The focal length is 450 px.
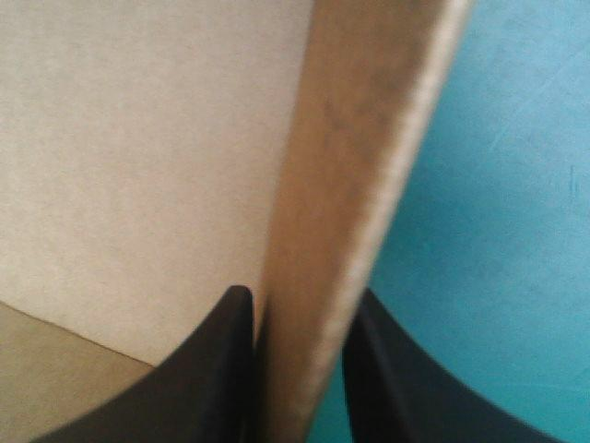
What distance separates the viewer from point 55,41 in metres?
0.166

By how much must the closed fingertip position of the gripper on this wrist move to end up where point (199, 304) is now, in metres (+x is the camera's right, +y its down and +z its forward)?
(-0.038, 0.008, 0.056)

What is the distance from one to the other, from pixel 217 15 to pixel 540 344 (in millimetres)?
152

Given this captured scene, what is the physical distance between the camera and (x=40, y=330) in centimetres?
19.7

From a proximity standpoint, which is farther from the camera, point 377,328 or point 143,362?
point 143,362

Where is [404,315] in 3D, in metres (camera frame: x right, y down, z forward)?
(0.040, 0.041, 0.164)

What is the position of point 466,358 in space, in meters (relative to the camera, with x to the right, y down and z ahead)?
(0.061, 0.056, 0.162)

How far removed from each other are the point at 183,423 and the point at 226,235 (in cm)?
10.7

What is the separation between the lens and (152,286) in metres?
0.182

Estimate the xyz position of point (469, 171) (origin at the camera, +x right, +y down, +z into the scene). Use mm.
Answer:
(56, -9, 146)

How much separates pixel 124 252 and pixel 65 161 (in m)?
0.042

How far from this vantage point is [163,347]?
188 mm

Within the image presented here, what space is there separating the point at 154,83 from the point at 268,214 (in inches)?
2.39

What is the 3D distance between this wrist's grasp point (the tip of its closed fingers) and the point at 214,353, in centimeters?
4.1

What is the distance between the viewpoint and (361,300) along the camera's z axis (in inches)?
4.32

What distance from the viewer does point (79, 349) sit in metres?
0.194

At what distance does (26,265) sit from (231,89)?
12.2cm

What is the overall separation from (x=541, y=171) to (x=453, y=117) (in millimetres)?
31

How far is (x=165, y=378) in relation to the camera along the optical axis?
0.076 m

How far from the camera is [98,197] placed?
0.179m

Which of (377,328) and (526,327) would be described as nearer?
(377,328)

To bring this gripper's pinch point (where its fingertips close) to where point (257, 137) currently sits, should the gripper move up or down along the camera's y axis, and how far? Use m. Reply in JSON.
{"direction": "up", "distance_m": 0.053}

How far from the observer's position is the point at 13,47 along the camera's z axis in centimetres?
17.1

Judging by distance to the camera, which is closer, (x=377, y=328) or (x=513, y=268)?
(x=377, y=328)

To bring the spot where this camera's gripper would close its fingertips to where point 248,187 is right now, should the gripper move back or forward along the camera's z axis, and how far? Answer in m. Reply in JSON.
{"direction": "forward", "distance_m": 0.039}
